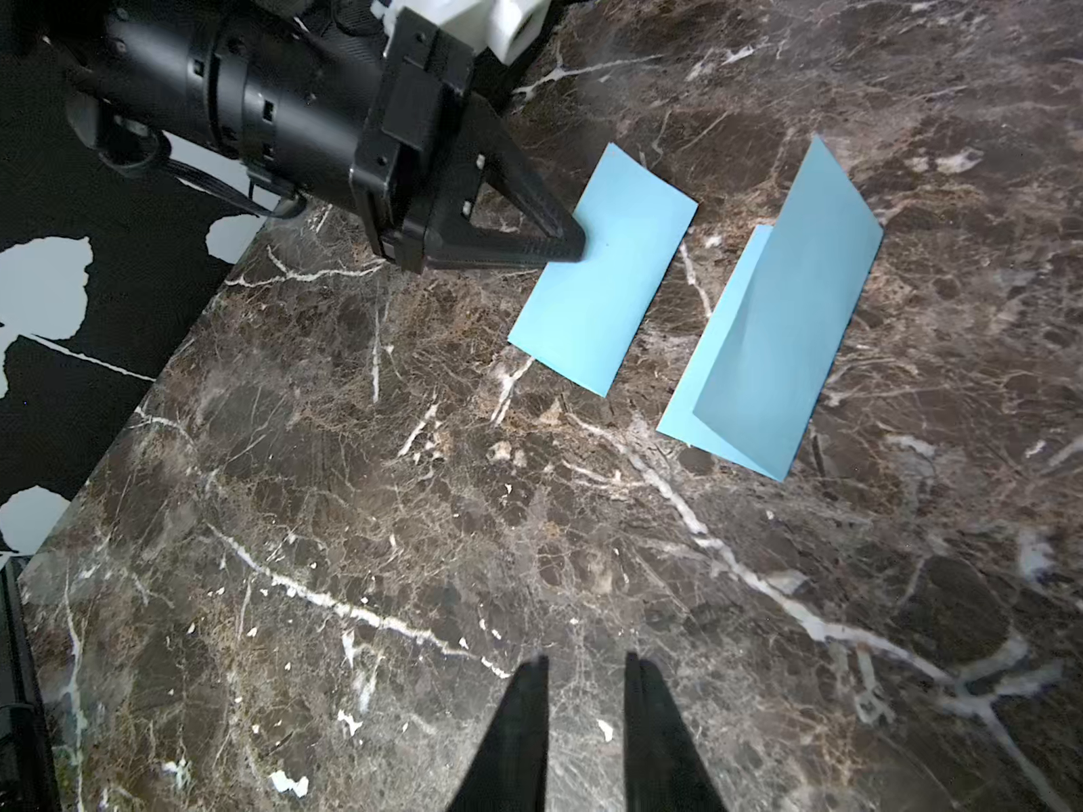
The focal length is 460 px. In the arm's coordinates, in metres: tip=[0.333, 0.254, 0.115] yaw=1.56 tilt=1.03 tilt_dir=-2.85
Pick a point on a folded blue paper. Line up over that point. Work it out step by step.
Folded blue paper: at (604, 280)
Spot straight below the gripper: (698, 680)
Gap right in the picture ≈ -0.021 m
Gap up in the picture ≈ 0.170 m
Picture right, in the arm's axes = (cos(yaw), sin(yaw)) = (cos(1.56), sin(1.56)) = (0.011, 1.000)
Picture up, in the arm's axes = (-sin(yaw), cos(yaw)) = (-1.000, 0.011)
Move = gap right × picture right + gap up × picture up = -0.021 × (0.011, 1.000) + 0.170 × (-1.000, 0.011) = (-0.170, -0.019) m
New position = tip + move = (0.333, 0.254) + (-0.170, -0.019) = (0.163, 0.235) m
Length of the move = √((-0.170)² + (-0.019)²) = 0.171 m
Lined up before moving (within 0.02 m)? 0.171 ≥ 0.02, so no
